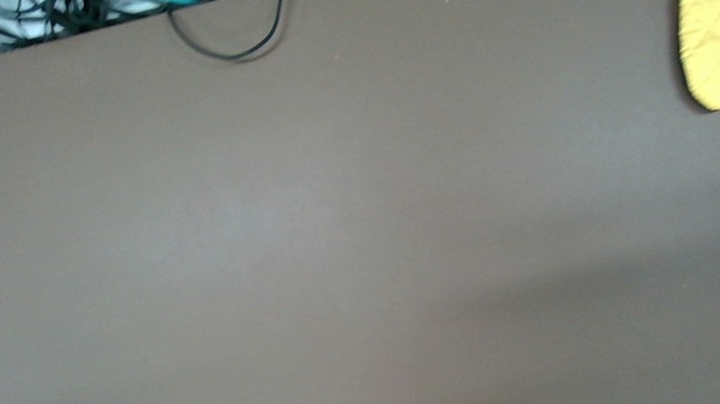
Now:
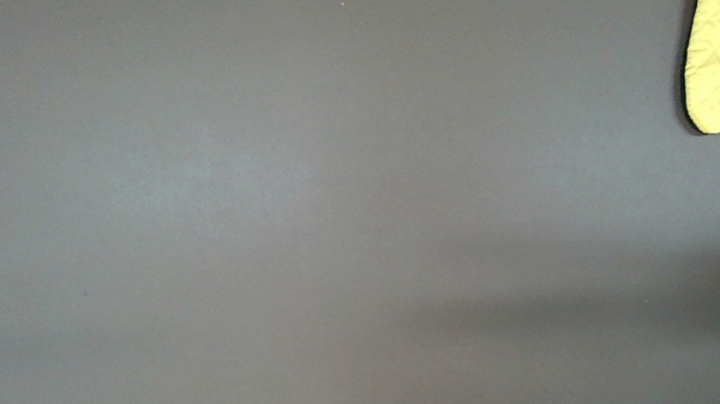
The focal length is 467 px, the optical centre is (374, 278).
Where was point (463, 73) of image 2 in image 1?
[460, 98]
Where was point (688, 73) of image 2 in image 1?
[684, 56]
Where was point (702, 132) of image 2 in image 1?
[710, 110]
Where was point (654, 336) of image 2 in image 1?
[700, 319]
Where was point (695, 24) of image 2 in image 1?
[682, 8]
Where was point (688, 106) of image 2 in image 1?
[690, 87]
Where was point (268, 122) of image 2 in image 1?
[285, 177]
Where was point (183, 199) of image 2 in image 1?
[219, 260]
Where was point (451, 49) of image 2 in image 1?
[445, 78]
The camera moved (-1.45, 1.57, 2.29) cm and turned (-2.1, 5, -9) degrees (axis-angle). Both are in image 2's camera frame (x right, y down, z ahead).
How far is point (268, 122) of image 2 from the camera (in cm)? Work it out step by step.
Match in image 1: (285, 177)
Lens distortion: small
Corrected for the turn = (285, 177) rotated by (2.1, -5, 9) degrees = (260, 140)
Parallax in y = 140 − 122 = 18 px
Pixels from centre = 140 − 278 = -138 px
Depth = (focal length × move down − pixels from centre × move ahead) ÷ parallax = (467 × 1.57 − (-138) × 2.29) ÷ 18 = (733.19 − (-316.02)) ÷ 18 = 1049.21 ÷ 18 = 58.3 cm
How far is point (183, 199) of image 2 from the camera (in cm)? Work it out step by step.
Match in image 1: (219, 260)
Lens distortion: small
Corrected for the turn = (219, 260) rotated by (2.1, -5, 9) degrees = (178, 214)
Parallax in y = 214 − 199 = 15 px
Pixels from centre = 214 − 278 = -64 px
Depth = (focal length × move down − pixels from centre × move ahead) ÷ parallax = (467 × 1.57 − (-64) × 2.29) ÷ 15 = (733.19 − (-146.56)) ÷ 15 = 879.75 ÷ 15 = 58.6 cm
